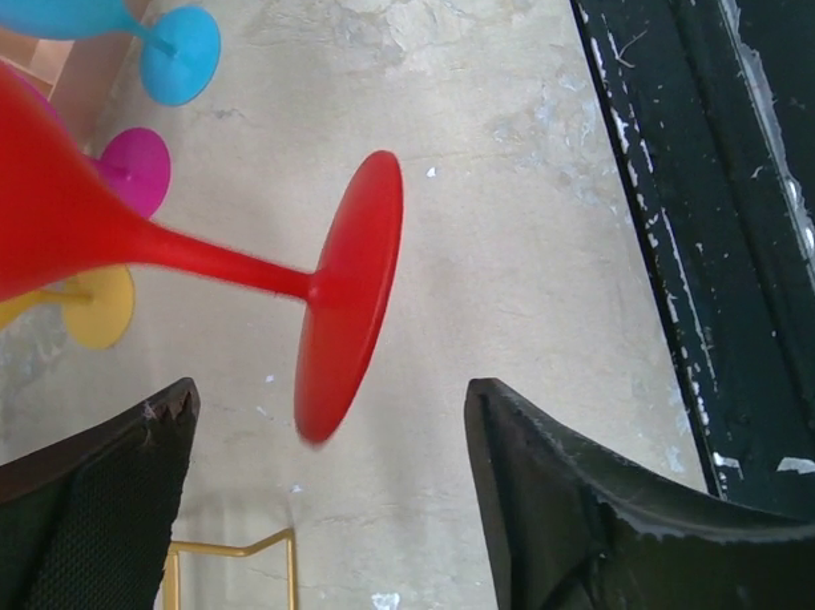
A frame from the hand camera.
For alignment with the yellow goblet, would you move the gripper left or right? left
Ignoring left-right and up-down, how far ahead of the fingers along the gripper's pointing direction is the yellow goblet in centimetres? 21.1 cm
